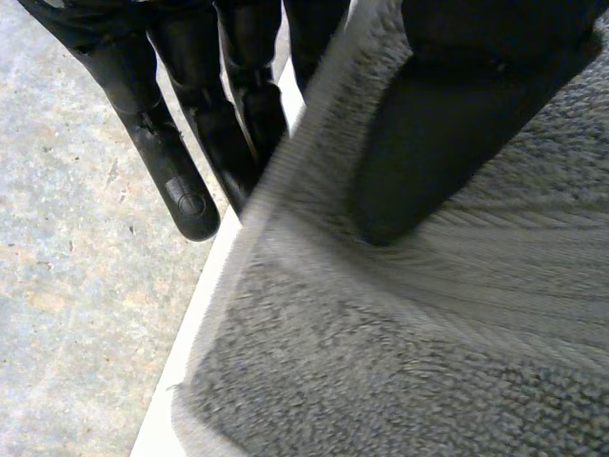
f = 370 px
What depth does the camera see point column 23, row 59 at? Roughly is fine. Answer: I'd say 0.39 m.
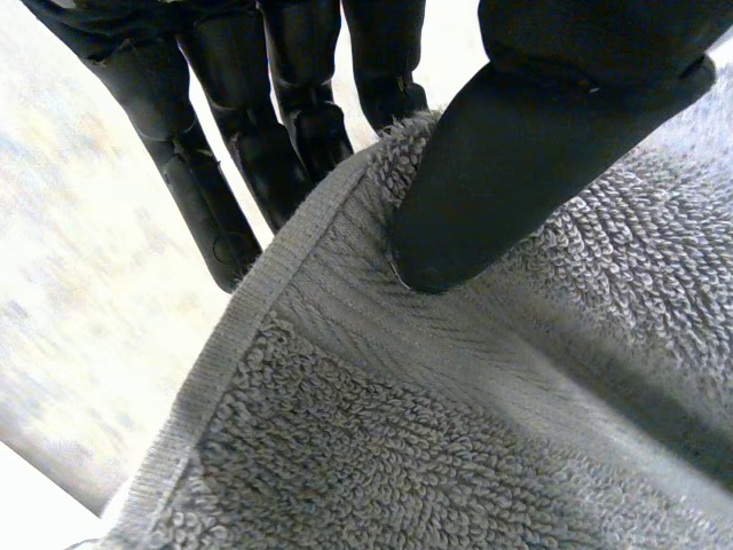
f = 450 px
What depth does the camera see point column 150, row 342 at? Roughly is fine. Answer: I'd say 0.62 m.
